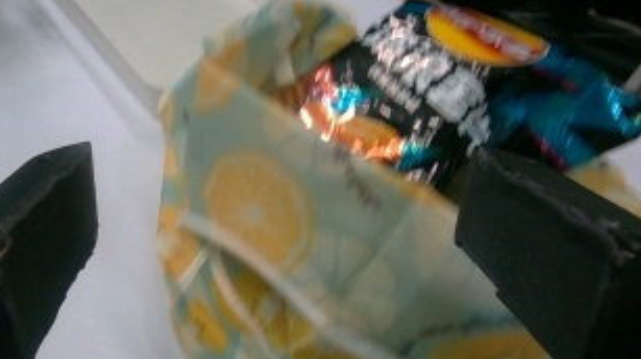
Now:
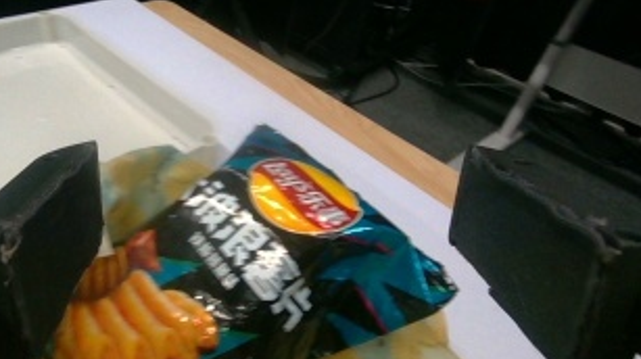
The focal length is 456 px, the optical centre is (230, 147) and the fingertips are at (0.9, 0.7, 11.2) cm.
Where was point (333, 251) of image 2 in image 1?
[517, 83]
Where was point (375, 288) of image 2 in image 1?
[554, 128]
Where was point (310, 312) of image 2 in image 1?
[487, 143]
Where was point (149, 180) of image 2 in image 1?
[306, 42]
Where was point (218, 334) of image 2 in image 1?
[402, 149]
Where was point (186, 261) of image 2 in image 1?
[366, 90]
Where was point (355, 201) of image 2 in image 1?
[540, 39]
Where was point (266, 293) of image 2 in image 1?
[451, 113]
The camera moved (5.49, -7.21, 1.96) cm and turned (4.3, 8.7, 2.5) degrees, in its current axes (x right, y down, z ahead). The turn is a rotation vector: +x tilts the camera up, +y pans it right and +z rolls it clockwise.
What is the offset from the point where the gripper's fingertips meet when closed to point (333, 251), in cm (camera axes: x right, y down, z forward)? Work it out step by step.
Match in image 1: (517, 83)
Lens distortion: small
Without the rotation = (517, 83) rotated by (-4.3, -8.7, -2.5) degrees = (424, 111)
Parallax in y = 111 - 251 = -140 px
Pixels from centre = 111 - 147 = -36 px
Depth = (focal length * move down - pixels from centre * move ahead) / parallax = (456 * (-7.21) - (-36) * 1.96) / (-140) = (-3287.76 - (-70.56)) / (-140) = -3217.2 / (-140) = 23.0 cm
Right of the camera = (x - centre x) * depth / focal length = (333 - 230) * 23.0 / 456 = 5.2 cm
Down from the camera = (y - centre y) * depth / focal length = (251 - 147) * 23.0 / 456 = 5.2 cm
Offset = (right, down, depth) - fingertips = (5.2, 5.2, 23.0) - (0.9, 0.7, 11.2) = (4.3, 4.5, 11.8) cm
Between the fingers? no
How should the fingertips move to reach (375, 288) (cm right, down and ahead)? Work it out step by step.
Match in image 1: (554, 128)
Lens distortion: small
Without the rotation = (554, 128) rotated by (-4.3, -8.7, -2.5) degrees = (459, 151)
Parallax in y = 151 - 288 = -137 px
Pixels from centre = 151 - 147 = 4 px
Depth = (focal length * move down - pixels from centre * move ahead) / parallax = (456 * (-7.21) - 4 * 1.96) / (-137) = (-3287.76 - 7.84) / (-137) = -3295.6 / (-137) = 24.1 cm
Right of the camera = (x - centre x) * depth / focal length = (375 - 230) * 24.1 / 456 = 7.7 cm
Down from the camera = (y - centre y) * depth / focal length = (288 - 147) * 24.1 / 456 = 7.5 cm
Offset = (right, down, depth) - fingertips = (7.7, 7.5, 24.1) - (0.9, 0.7, 11.2) = (6.8, 6.8, 12.9) cm
Between the fingers? no
